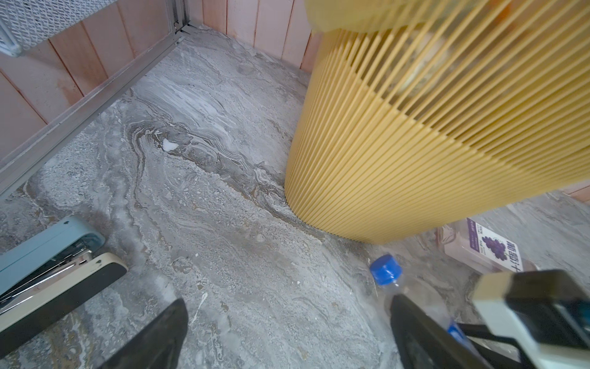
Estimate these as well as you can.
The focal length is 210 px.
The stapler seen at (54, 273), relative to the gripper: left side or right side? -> Left, that's it.
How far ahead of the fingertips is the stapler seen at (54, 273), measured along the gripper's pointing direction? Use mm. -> I'd say 73 mm.
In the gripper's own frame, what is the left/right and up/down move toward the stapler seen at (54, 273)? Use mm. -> The gripper should go 205 mm left and 55 mm down.
